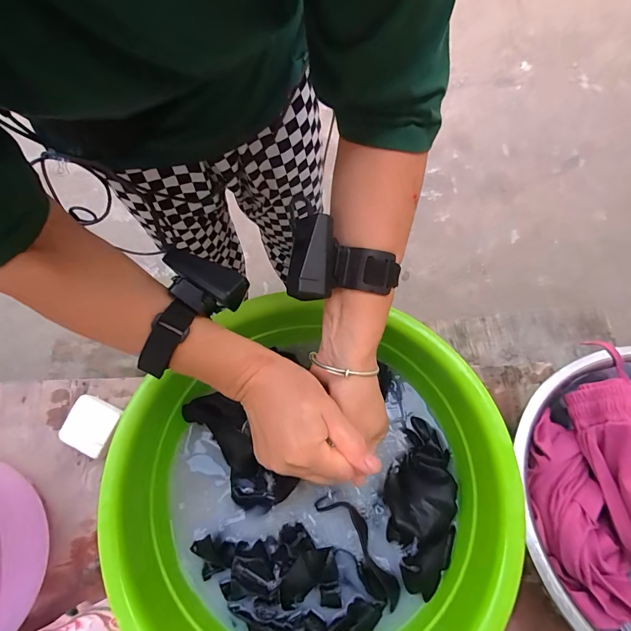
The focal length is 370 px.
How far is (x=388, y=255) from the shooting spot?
0.312 meters

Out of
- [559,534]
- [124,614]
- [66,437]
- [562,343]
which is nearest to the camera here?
[124,614]

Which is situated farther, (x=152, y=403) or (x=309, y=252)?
(x=152, y=403)

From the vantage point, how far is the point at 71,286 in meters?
0.271

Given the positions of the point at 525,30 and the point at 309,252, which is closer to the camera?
the point at 309,252

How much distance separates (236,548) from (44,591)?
0.317 metres

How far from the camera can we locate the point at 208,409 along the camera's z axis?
0.458 m

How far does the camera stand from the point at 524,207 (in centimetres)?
131.4

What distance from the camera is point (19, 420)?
586 mm

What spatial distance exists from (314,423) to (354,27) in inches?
10.57

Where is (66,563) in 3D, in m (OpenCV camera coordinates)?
(-0.353, 0.351, 0.527)

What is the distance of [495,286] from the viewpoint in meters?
1.173

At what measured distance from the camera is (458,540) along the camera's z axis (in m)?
0.414

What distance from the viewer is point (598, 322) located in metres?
0.683

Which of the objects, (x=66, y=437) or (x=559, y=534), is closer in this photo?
(x=559, y=534)

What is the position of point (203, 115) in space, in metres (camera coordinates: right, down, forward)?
(-0.129, -0.230, 0.429)

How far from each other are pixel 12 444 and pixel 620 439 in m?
0.821

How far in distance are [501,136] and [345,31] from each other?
4.854 feet

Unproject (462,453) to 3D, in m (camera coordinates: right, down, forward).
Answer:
(0.172, 0.161, 0.435)

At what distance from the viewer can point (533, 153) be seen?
56.01 inches

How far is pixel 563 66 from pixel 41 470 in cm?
213.9

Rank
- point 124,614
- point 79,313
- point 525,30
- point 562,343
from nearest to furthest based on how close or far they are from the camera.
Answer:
point 79,313 → point 124,614 → point 562,343 → point 525,30

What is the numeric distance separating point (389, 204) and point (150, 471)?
0.394 metres
